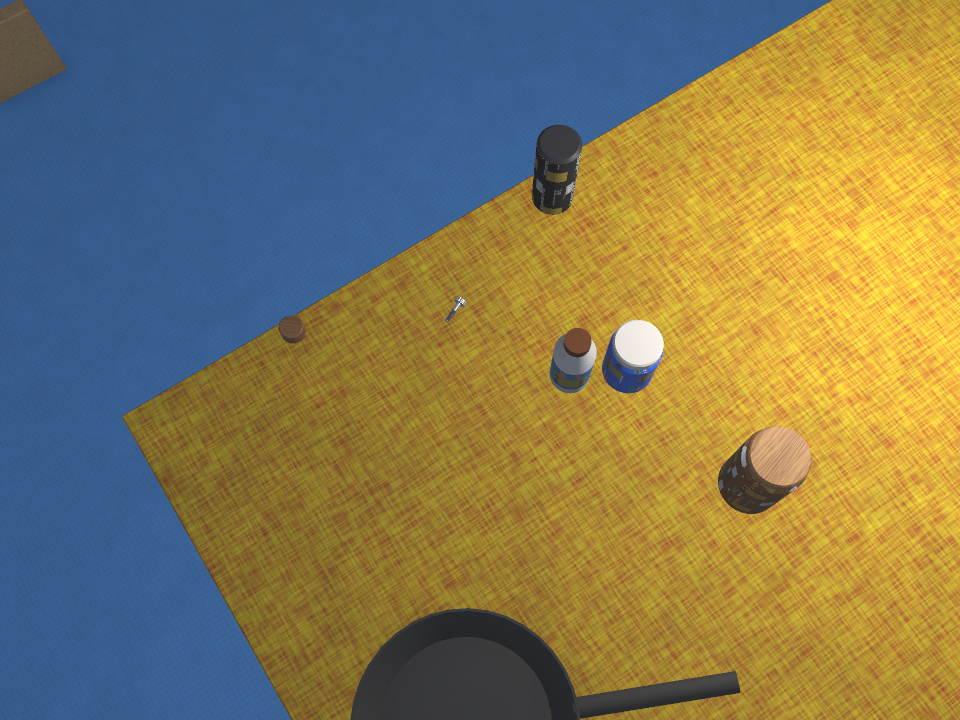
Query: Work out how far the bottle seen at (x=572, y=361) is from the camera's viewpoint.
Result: 113.8 cm.
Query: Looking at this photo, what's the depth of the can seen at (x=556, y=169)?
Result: Approximately 119.2 cm.
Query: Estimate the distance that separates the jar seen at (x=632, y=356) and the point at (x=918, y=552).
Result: Roughly 39.8 cm in a straight line.
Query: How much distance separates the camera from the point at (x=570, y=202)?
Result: The depth is 129.2 cm.
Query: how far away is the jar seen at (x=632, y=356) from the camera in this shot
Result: Somewhere near 113.7 cm.
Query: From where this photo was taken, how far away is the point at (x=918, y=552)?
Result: Roughly 116.3 cm.
